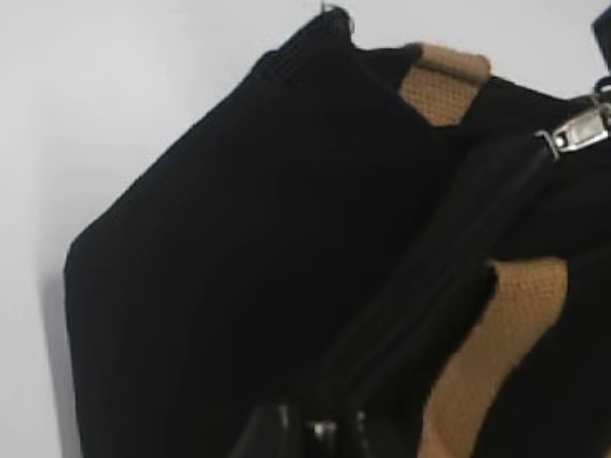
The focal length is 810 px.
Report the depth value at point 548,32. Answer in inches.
23.5 in.
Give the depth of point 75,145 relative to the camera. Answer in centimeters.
39.1 cm.
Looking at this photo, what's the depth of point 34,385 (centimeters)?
31.0 cm.
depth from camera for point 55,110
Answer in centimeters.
40.0 cm.
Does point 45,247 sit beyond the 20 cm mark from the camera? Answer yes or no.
Yes.
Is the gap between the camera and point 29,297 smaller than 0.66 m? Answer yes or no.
Yes.
